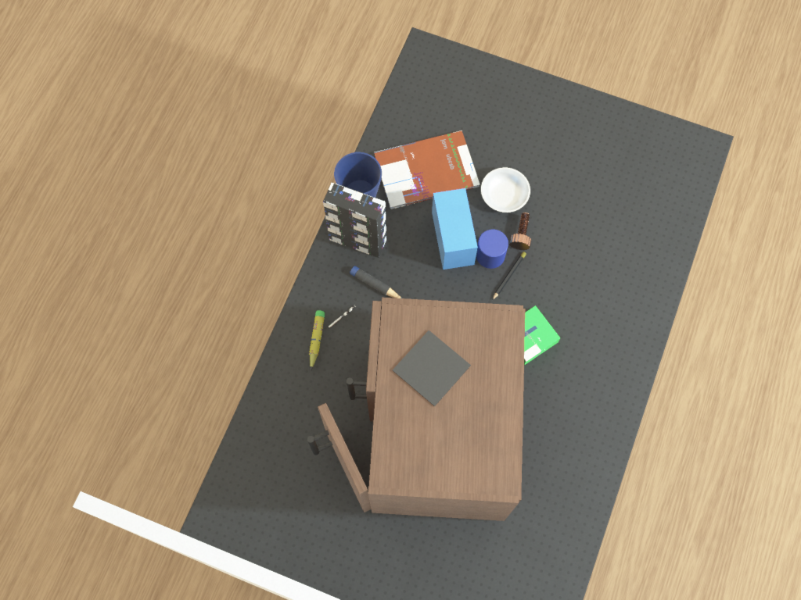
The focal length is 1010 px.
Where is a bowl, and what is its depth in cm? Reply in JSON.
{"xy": [505, 190], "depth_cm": 190.4}
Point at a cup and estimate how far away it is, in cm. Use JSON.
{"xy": [359, 173], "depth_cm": 189.0}
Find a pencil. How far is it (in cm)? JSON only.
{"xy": [509, 274], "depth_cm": 184.4}
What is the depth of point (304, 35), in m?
2.935
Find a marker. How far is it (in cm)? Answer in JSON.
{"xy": [373, 282], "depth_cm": 182.9}
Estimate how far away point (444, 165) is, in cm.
191.4
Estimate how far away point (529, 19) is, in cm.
295.4
